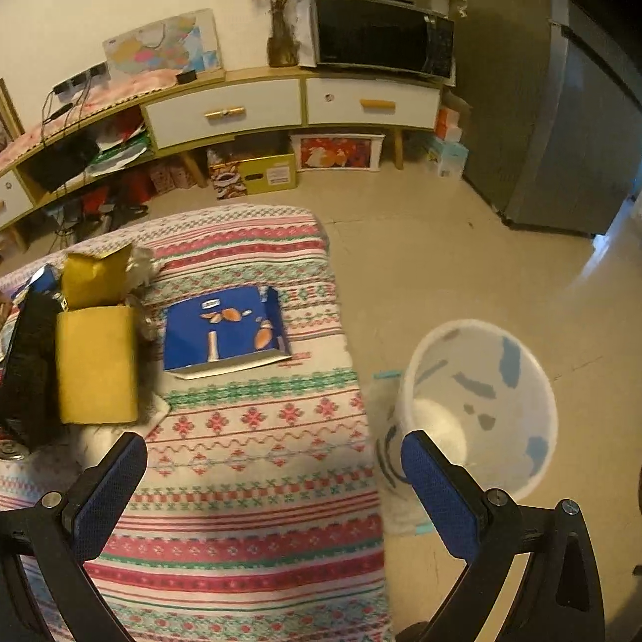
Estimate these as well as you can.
What depth would a depth sensor at the camera report for the flat blue packet? (in mm)
235 millimeters

Give the true size of the flat blue packet along its longest axis. (in mm)
101 millimeters

Which has the larger depth value, the low cabinet or the white bin?
the low cabinet

